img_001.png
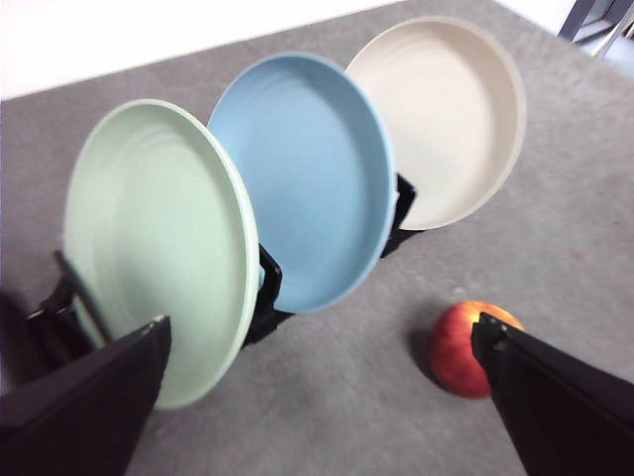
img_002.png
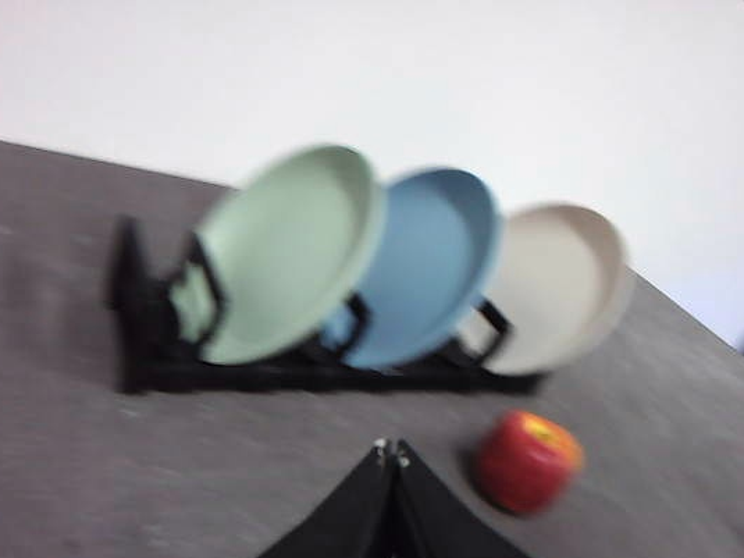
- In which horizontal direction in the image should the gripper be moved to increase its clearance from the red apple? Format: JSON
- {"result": "left"}
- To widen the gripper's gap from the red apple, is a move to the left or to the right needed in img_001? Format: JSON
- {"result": "left"}
